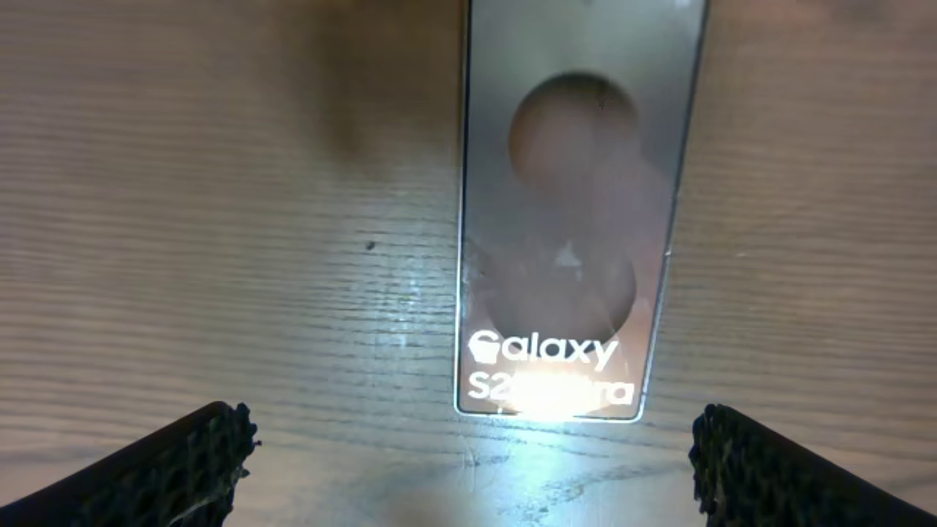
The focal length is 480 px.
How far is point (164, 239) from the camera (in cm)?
18.4
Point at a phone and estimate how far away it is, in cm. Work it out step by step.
Position in the image: (580, 65)
Opposite edges: (462, 202), (672, 212)
Apparent span = sqrt((672 - 462)**2 + (212 - 202)**2) = 210 px
Physical span ~ 7.9 cm
Distance = focal length * physical span / apparent span = 480 * 7.9 / 210 = 18.1 cm
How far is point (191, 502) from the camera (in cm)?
8.3
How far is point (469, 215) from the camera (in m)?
0.176
